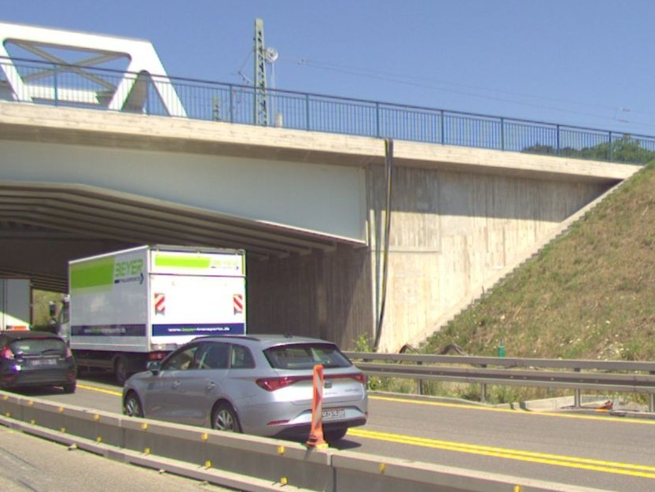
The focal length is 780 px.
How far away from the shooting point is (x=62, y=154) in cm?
2620

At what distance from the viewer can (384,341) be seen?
2778 centimetres

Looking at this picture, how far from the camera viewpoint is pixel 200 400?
33.9ft

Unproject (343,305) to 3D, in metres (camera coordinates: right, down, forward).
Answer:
(0.64, 2.14, 29.44)

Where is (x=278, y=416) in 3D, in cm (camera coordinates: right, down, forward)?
(-54, 188, 905)

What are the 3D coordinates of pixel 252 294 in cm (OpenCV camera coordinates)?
(-186, 124, 2091)

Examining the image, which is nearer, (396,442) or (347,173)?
(396,442)

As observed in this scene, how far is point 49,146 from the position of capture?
25778 mm

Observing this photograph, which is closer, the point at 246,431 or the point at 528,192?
the point at 246,431

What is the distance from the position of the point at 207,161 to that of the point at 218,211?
62.3 inches

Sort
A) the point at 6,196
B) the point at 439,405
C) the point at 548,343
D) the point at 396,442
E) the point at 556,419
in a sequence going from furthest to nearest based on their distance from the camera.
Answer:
1. the point at 6,196
2. the point at 548,343
3. the point at 439,405
4. the point at 556,419
5. the point at 396,442

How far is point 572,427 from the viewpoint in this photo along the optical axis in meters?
12.0

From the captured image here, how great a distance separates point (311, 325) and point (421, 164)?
7.80m

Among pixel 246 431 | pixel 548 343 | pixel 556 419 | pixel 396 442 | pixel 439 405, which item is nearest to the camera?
pixel 246 431

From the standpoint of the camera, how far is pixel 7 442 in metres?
11.8

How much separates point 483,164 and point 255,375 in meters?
20.7

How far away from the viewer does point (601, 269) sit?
942 inches

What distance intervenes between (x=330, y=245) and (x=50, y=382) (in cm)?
1339

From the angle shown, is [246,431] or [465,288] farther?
[465,288]

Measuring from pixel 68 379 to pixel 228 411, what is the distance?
34.4 ft

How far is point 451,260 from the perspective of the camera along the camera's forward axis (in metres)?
28.9

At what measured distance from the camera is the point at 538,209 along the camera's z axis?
99.0ft

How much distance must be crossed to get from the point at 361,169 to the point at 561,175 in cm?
781
